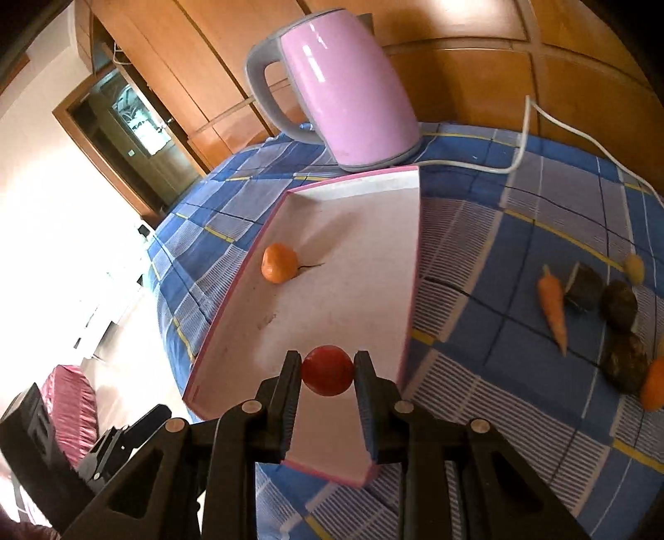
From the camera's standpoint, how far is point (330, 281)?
0.801 feet

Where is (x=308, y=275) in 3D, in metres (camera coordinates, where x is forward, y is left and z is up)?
(0.262, 0.019, 0.015)

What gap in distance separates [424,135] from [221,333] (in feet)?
1.321

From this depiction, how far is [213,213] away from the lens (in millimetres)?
532

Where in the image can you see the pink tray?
(408, 266)

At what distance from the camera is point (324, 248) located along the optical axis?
0.275 meters

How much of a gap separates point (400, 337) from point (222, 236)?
1.227 feet

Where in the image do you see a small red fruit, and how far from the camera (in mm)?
(328, 370), 113 mm

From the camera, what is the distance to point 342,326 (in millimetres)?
210

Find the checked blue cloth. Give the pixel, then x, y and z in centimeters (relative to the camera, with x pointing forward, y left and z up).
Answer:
(518,258), at (17.3, -16.5, 2.8)

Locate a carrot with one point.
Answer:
[554, 310]

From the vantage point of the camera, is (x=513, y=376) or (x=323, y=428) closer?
(x=513, y=376)

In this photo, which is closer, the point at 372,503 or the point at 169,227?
the point at 372,503

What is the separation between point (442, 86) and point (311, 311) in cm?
42.1

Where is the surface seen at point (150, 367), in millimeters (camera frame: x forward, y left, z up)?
(1390, 1211, -529)

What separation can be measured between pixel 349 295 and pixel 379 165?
20.3 centimetres

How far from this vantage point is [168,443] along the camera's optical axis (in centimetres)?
5.6

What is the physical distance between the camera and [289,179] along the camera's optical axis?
434 millimetres

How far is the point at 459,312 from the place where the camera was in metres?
0.173

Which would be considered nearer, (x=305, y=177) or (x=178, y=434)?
(x=178, y=434)

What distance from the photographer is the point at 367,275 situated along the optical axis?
0.749 ft
